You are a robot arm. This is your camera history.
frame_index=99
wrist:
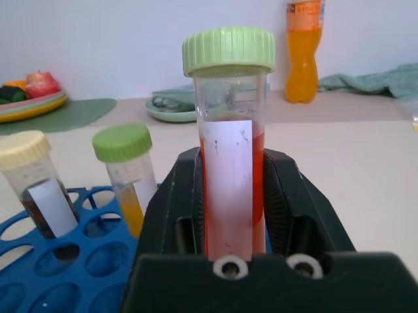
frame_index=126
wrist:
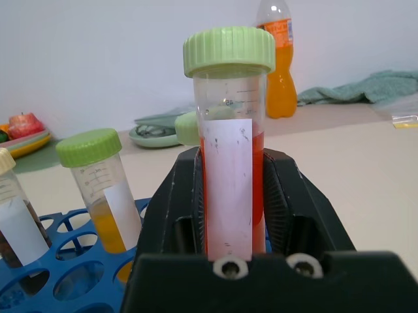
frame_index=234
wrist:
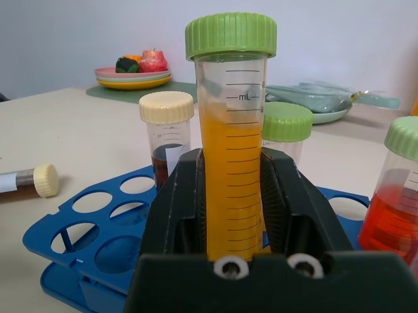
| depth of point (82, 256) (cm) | 13.1 |
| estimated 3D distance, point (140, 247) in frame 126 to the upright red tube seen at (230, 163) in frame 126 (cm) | 3.8 |
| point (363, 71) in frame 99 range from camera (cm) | 54.8 |
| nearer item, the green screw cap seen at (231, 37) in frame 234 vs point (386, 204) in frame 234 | green screw cap seen at (231, 37) in frame 234 |
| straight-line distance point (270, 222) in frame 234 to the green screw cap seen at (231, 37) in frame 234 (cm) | 5.9 |
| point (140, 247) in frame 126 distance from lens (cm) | 6.7 |
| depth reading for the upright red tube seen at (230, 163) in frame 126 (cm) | 8.7 |
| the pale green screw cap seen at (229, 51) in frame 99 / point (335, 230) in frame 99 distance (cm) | 5.7 |
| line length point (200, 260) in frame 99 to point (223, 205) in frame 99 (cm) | 3.5 |
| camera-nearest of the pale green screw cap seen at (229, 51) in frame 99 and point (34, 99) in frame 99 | pale green screw cap seen at (229, 51) in frame 99 |
